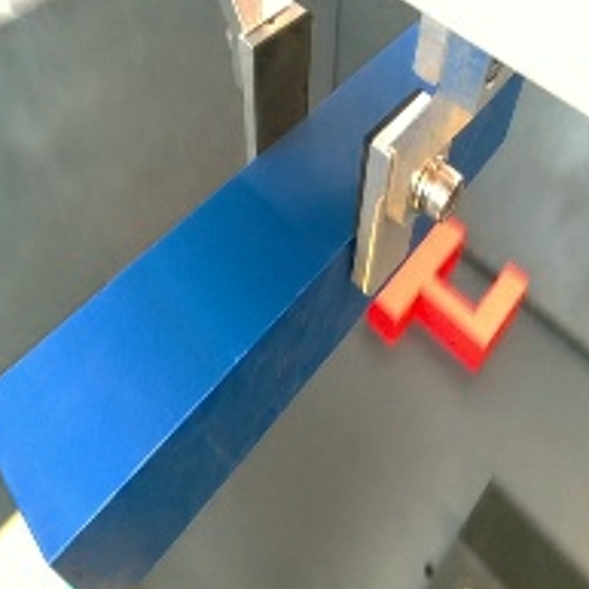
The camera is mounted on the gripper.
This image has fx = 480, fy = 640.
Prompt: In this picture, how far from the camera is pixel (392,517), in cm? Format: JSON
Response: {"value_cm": 34.3}

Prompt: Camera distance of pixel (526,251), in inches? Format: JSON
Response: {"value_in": 16.8}

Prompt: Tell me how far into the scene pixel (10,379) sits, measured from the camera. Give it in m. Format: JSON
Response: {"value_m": 0.117}

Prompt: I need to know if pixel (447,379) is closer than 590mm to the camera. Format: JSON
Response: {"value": true}

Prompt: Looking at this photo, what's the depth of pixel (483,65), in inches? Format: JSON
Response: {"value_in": 4.1}

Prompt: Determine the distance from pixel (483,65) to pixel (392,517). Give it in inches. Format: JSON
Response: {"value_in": 11.4}

